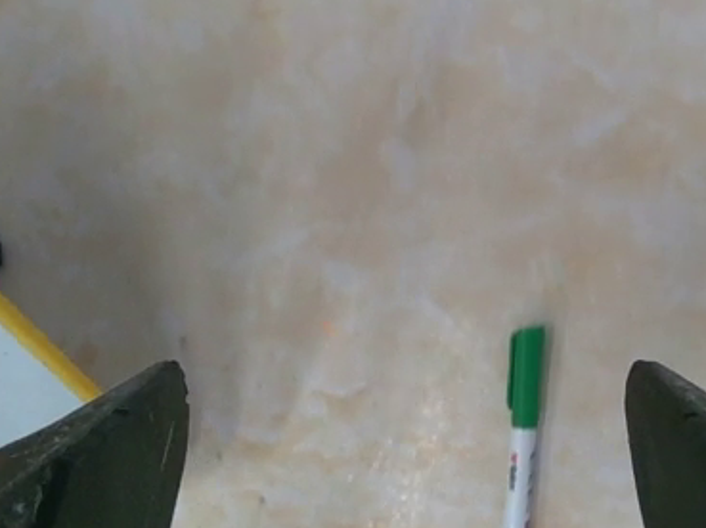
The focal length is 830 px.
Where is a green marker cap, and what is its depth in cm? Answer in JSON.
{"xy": [529, 341], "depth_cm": 33.9}
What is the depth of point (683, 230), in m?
0.333
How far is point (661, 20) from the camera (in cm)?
34.1
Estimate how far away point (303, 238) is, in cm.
38.0
